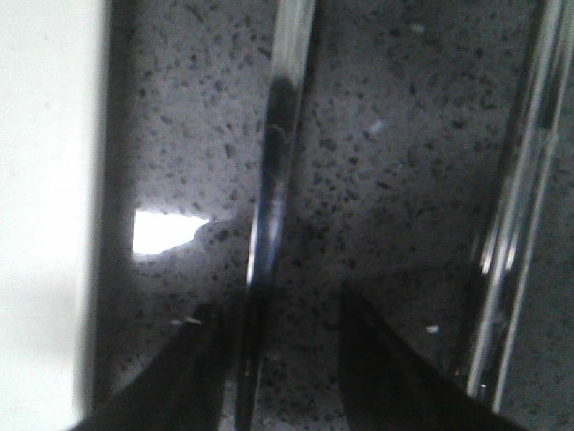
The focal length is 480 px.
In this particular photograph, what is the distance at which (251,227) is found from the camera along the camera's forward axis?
122mm

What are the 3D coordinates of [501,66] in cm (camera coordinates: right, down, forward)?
(5.1, -3.5, 11.5)

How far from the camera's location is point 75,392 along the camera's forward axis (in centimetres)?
12.5

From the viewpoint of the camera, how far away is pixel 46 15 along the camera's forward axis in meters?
0.110

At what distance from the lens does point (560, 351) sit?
127 millimetres

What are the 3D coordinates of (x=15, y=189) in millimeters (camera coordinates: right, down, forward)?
(-67, -7, 118)

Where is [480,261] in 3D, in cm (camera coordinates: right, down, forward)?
(4.9, 1.1, 12.3)

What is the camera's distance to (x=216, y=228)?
4.80 inches

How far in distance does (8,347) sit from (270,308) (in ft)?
0.229

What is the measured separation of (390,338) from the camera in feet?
0.314

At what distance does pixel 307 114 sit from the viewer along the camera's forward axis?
117 mm

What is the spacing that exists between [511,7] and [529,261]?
6.2 cm

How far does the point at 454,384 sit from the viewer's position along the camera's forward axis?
0.126 metres

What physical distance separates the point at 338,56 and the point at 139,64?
1.89 inches

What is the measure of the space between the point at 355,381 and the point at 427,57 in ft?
0.248

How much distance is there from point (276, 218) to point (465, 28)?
64 millimetres

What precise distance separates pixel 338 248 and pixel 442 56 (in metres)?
0.053

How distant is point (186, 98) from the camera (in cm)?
11.6
